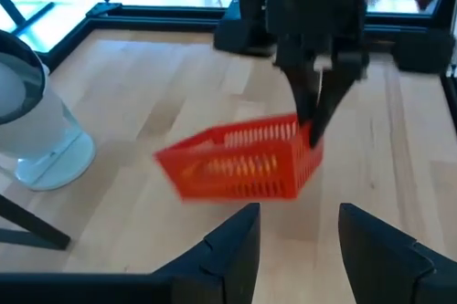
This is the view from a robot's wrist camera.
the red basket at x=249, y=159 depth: 245 millimetres.
